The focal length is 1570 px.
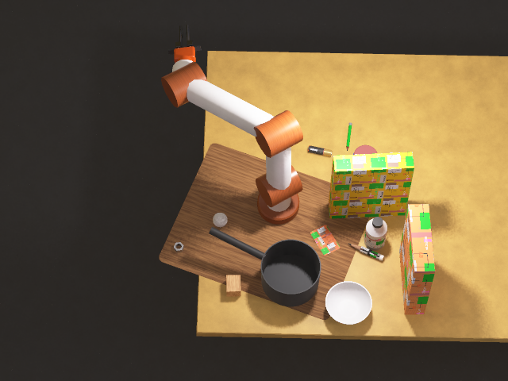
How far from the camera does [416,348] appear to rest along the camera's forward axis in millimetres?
5136

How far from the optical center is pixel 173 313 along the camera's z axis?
5188mm

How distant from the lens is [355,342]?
514.4 cm

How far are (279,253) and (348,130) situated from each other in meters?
0.47

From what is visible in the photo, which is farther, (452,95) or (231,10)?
(231,10)

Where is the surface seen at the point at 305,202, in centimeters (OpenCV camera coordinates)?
(15.1, 3.4, 460.3)

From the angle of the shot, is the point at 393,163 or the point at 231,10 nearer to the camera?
the point at 393,163

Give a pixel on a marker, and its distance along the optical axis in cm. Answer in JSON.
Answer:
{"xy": [368, 252], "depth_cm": 451.0}

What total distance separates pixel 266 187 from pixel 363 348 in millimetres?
945

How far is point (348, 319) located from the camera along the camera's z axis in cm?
442.7

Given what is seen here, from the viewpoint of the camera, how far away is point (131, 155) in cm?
546.3

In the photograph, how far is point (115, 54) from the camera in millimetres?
5654

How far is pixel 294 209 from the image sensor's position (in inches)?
179.19

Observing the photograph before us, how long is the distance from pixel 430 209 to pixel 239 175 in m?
0.57

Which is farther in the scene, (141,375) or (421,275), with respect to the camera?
(141,375)

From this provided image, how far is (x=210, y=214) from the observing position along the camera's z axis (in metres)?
4.58

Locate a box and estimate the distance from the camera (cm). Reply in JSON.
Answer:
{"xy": [370, 185], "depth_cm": 440.1}

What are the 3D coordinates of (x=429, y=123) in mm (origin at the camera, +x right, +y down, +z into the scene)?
(529, -203, 4727)

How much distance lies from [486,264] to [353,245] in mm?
385
